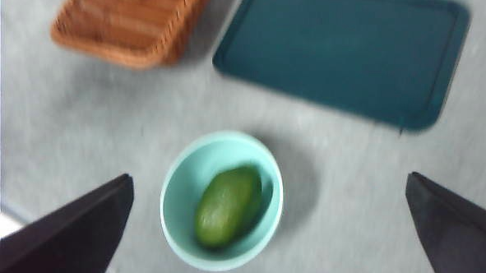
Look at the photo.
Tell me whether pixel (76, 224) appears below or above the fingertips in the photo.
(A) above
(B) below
(B) below
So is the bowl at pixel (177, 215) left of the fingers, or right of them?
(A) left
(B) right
(A) left
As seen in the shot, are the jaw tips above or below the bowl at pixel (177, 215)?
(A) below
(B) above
(B) above
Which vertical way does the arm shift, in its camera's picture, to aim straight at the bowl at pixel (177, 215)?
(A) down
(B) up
(A) down
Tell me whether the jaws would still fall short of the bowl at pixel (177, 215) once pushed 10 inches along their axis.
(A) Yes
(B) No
(B) No
